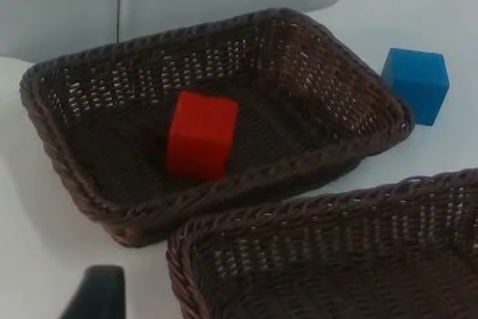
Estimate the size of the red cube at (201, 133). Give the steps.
Actual size ≈ 6.8 cm
Edges: (194, 178), (208, 95)
Apparent size = sqrt((208 - 194)^2 + (178 - 95)^2) = 84 px
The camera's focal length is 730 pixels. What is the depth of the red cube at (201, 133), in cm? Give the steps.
Depth = focal length * actual size / apparent size = 730 * 6.8 / 84 = 59.1 cm
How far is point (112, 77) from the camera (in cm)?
64.0
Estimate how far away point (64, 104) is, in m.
0.63
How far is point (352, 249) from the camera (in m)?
0.54
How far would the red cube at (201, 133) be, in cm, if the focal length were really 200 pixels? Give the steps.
Depth = focal length * actual size / apparent size = 200 * 6.8 / 84 = 16.2 cm
